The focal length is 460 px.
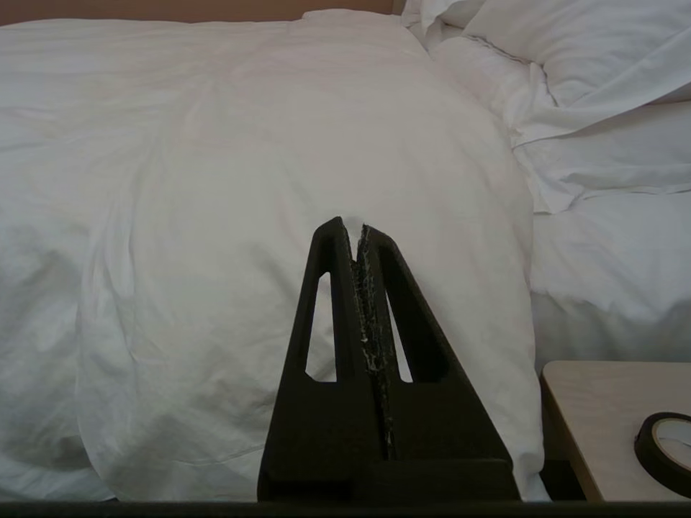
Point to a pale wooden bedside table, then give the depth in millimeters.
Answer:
(601, 403), 362 millimeters

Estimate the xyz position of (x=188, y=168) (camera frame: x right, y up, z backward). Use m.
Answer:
(-0.146, 0.084, -0.426)

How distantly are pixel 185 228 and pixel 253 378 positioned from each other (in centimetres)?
13.5

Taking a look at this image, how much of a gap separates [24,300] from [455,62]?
0.768 meters

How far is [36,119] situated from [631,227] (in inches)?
27.99

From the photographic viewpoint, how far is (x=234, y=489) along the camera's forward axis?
344 mm

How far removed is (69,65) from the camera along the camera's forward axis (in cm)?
93.1

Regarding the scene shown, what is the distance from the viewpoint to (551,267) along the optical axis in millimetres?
431

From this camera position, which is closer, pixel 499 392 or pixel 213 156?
pixel 499 392

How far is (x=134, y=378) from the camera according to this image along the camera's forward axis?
0.359 meters

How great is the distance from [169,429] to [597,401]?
32.3cm

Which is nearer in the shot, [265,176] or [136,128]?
[265,176]

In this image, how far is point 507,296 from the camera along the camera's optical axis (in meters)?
0.360

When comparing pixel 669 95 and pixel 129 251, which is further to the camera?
pixel 669 95

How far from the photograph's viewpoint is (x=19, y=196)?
1.471ft

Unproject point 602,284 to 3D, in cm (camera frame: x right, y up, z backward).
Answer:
(22.9, -2.3, -42.7)

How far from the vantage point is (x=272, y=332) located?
1.093 feet

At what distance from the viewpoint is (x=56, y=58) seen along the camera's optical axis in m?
0.997
